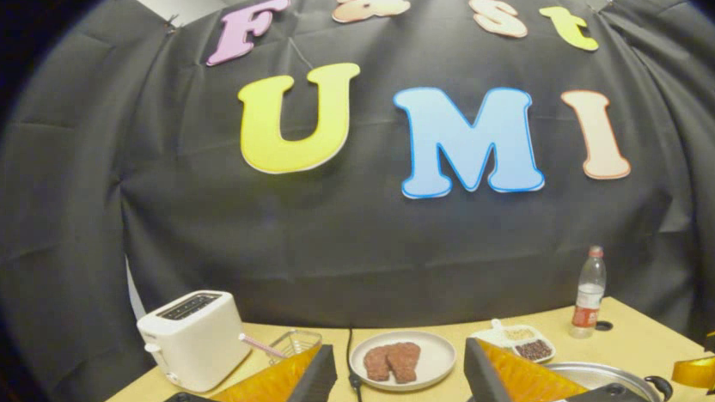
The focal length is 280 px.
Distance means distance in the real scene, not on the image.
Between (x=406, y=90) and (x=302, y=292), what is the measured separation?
0.640 m

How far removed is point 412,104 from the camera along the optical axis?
2.103ft

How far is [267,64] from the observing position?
72.6 cm

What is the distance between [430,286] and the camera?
0.608m

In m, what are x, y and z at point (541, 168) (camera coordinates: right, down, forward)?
(0.457, -0.105, 0.575)

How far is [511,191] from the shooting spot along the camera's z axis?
0.586 metres

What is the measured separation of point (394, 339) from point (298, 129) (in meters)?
0.623

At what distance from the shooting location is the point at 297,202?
66.1 centimetres

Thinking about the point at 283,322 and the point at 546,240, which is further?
the point at 283,322

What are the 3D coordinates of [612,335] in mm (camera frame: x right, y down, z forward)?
(546, 319, 327)

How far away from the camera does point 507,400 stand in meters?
0.063

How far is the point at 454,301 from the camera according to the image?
1.958 ft

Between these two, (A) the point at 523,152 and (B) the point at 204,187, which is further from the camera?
(B) the point at 204,187

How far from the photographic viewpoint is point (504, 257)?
0.580 m

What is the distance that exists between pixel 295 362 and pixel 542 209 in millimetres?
672

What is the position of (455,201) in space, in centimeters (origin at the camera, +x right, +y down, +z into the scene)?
(22.7, -0.2, 60.7)

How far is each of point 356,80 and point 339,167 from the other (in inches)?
11.02

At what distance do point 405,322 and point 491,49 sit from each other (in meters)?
0.907

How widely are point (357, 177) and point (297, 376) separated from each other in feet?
1.863

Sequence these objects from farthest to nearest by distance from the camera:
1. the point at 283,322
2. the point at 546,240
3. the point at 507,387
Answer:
the point at 283,322 → the point at 546,240 → the point at 507,387

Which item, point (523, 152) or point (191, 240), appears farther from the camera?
point (191, 240)

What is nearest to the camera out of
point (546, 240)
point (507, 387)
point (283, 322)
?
point (507, 387)

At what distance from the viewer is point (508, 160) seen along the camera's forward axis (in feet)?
1.942
